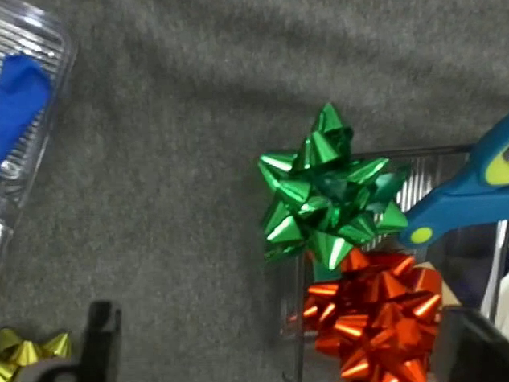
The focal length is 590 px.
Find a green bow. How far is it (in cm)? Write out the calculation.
Pixel: (332, 209)
Edge pixels: (266, 244), (373, 159)
Size in pixels = √((373 - 266)² + (244 - 159)²) = 137 px
Actual size ≈ 5.5 cm
Depth = focal length · actual size / size in pixels = 590 · 5.5 / 137 = 23.7 cm
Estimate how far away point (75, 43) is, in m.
0.270
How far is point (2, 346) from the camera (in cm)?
30.3
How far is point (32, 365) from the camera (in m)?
0.295
